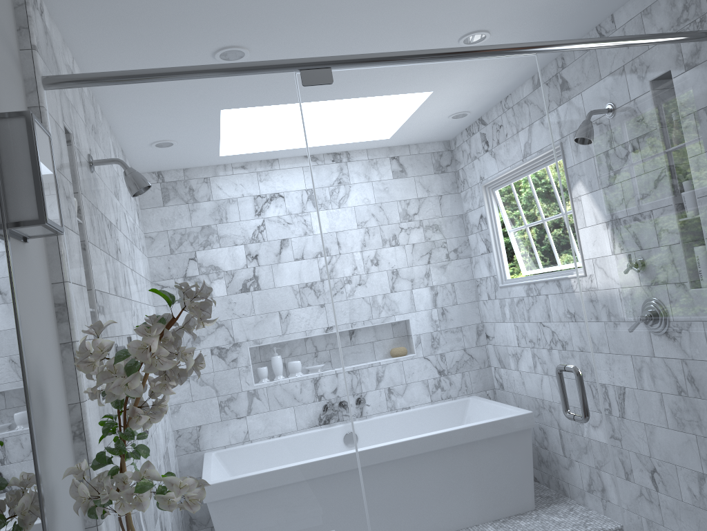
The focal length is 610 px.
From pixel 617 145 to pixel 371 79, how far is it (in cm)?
246

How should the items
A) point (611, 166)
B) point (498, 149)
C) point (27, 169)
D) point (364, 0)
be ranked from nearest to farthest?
point (27, 169), point (364, 0), point (611, 166), point (498, 149)

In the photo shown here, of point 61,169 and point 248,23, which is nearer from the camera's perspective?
point 248,23

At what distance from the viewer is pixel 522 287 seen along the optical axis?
575 cm

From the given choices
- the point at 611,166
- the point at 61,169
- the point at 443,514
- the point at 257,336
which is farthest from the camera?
the point at 257,336

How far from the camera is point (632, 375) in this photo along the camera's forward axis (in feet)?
15.3

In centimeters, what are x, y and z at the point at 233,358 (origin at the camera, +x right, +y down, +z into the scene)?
(-117, 91, 597)

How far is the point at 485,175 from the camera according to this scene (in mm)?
6566

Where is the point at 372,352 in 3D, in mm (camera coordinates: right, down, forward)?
(186, 849, 5996)

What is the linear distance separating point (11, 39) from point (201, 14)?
70 cm

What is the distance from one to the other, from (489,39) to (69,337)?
7.08 ft

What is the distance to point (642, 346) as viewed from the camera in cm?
472

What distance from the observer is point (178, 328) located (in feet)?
4.52

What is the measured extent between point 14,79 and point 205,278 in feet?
16.1

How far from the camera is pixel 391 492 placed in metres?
4.60

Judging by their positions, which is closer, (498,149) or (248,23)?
(248,23)

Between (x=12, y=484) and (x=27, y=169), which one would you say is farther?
(x=27, y=169)

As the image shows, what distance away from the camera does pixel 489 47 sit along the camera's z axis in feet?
6.61

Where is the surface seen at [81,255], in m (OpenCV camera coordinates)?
(-2.19, -0.08, 4.91)

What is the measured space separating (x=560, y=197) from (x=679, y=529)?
3.01m

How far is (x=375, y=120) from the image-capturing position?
23.1ft

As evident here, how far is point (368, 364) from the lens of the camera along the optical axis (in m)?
5.84

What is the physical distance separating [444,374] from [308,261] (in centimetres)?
182
